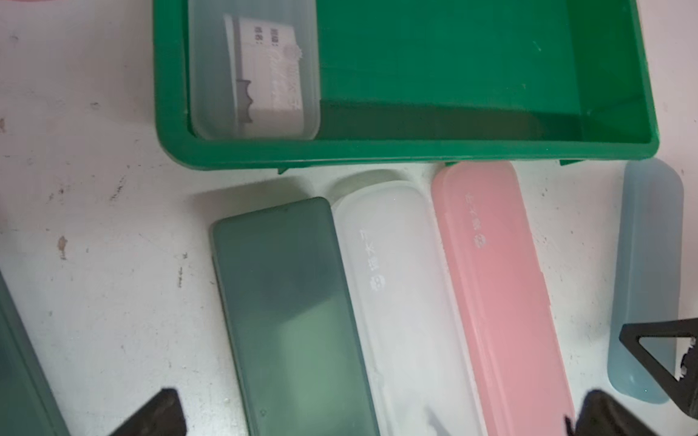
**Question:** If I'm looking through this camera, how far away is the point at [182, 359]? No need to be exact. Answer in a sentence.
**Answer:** The distance from the camera to the point at [182, 359] is 9 in.

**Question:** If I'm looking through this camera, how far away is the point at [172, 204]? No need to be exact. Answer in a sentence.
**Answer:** The distance from the camera to the point at [172, 204] is 9 in.

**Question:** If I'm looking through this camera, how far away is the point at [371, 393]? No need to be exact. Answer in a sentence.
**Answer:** The distance from the camera to the point at [371, 393] is 10 in.

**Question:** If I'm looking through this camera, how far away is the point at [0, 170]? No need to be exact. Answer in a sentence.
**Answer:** The distance from the camera to the point at [0, 170] is 8 in.

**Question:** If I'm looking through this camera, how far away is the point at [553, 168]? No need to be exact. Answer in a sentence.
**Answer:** The distance from the camera to the point at [553, 168] is 14 in.

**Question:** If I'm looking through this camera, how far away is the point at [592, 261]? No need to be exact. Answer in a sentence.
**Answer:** The distance from the camera to the point at [592, 261] is 14 in.

